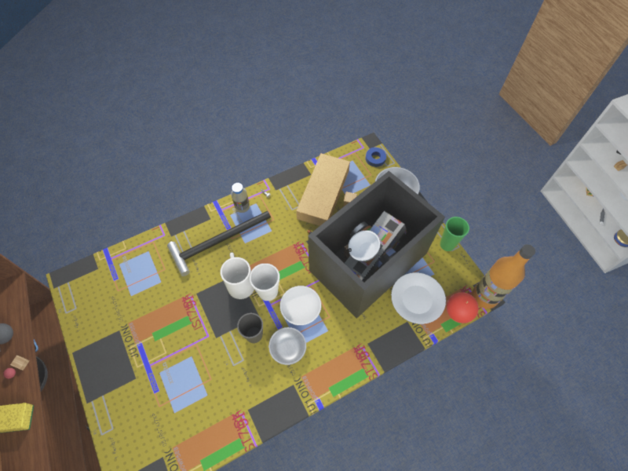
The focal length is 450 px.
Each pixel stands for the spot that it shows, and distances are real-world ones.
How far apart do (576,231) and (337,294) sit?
169.8 cm

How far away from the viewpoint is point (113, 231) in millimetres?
2372

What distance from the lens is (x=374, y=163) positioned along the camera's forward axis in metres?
1.51

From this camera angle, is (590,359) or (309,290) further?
(590,359)

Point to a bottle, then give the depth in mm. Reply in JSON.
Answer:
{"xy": [240, 198], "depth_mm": 1370}

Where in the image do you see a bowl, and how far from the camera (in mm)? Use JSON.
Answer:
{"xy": [287, 345], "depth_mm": 1236}

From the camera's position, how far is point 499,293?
1.19 metres

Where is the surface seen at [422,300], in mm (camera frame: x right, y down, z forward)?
(311, 185, 1297)

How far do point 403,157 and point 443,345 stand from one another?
108.2cm

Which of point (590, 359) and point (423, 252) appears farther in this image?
point (590, 359)

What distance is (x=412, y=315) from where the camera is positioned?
1271 millimetres

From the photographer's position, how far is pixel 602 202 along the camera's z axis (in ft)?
6.97

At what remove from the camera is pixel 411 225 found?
130.8 cm

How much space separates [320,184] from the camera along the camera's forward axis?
1.43 metres

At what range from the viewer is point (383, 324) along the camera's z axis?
1.27 meters

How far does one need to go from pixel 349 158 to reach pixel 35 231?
5.905ft

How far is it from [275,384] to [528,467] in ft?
4.29

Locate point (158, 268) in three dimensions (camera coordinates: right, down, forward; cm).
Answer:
(-46.3, 9.9, 134.8)

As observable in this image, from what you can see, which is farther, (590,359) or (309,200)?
(590,359)
